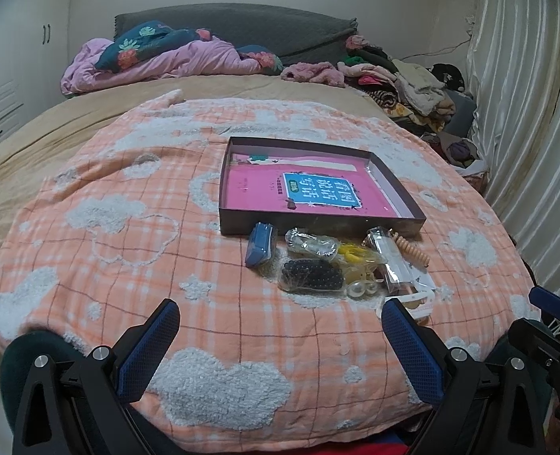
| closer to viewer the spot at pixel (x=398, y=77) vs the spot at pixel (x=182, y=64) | the spot at pixel (x=182, y=64) |
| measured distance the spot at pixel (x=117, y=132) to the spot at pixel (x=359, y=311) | 26 inches |
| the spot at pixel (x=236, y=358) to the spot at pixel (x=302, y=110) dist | 31 inches |
